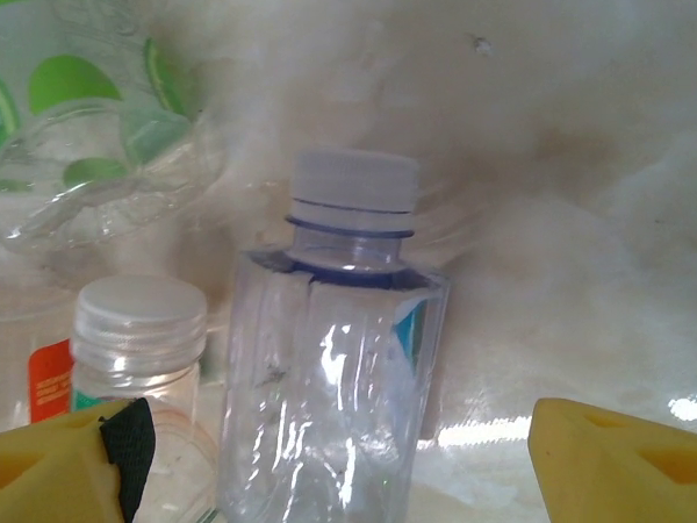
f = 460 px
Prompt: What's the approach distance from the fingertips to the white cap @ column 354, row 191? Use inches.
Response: ~1.2 in

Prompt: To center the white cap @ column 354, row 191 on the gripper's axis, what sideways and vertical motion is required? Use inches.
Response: right 0.1 in, then up 1.6 in

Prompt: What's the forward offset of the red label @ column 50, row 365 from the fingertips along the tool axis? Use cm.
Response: ~5.6 cm

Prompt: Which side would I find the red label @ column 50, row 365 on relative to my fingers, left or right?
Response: left

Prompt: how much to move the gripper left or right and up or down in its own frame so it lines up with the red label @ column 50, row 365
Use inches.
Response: left 4.0 in, then down 1.3 in

